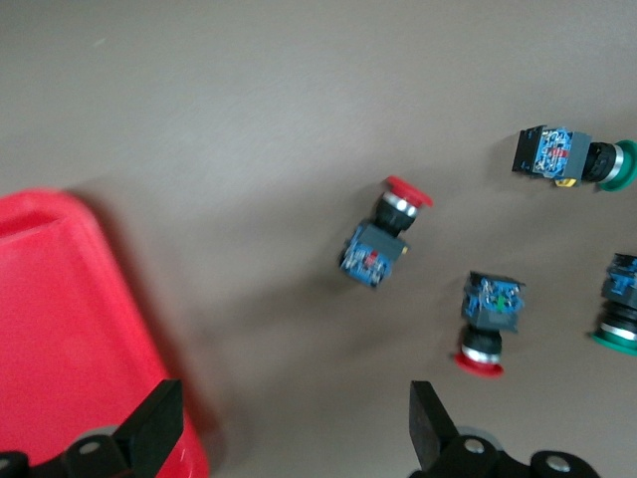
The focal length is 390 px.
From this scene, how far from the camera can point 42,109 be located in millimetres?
267

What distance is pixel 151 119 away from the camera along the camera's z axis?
0.900ft

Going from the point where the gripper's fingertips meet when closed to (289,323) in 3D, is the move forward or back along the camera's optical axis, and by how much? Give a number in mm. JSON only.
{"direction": "forward", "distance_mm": 146}

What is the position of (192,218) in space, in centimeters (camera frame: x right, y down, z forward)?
(-9.7, -1.9, 28.9)

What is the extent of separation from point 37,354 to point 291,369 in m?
0.198

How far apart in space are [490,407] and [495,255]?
0.453 ft

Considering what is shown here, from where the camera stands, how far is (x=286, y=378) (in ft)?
1.044

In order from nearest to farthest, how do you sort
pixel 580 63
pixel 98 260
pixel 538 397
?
pixel 98 260 < pixel 580 63 < pixel 538 397

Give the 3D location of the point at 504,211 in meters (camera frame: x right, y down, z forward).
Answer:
(0.146, -0.025, 0.308)

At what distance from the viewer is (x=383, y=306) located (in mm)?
314

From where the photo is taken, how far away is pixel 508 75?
289 millimetres

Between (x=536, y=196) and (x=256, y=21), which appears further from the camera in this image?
(x=536, y=196)

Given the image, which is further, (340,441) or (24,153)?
(340,441)

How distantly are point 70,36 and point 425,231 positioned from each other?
29.0 centimetres

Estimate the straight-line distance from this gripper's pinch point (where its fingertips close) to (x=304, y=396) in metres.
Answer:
0.171

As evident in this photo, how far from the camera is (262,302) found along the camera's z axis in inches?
12.00

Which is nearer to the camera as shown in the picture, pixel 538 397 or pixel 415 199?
pixel 415 199

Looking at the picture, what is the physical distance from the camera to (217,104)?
0.276 meters

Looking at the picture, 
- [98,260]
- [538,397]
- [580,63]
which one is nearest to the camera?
[98,260]

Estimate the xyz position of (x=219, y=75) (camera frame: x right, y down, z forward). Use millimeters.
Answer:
(-73, -120, 273)

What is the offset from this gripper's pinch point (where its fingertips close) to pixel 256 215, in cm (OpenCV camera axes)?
(-3.9, -8.3, 12.8)

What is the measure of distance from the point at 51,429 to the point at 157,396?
0.260 meters

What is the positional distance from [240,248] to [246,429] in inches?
6.12

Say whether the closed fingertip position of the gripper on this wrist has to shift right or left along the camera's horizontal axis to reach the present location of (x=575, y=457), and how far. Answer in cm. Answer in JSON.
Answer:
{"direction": "right", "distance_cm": 7.5}

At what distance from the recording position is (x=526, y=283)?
32.0 centimetres

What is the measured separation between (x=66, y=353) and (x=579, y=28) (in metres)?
0.465

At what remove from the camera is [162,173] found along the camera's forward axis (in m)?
0.281
